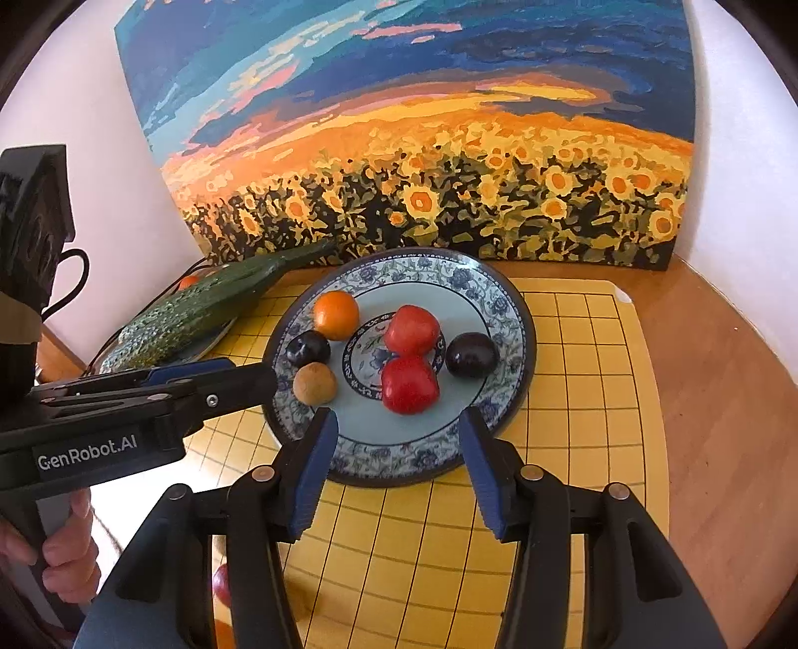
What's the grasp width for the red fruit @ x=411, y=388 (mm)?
28mm.

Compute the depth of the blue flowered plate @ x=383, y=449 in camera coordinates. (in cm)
15.5cm.

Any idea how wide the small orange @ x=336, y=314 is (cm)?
3.0cm.

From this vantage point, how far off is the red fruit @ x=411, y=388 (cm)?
14.9cm.

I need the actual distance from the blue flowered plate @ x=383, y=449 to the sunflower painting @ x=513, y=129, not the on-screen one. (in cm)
21.2cm.

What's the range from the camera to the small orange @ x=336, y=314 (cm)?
19.4cm.

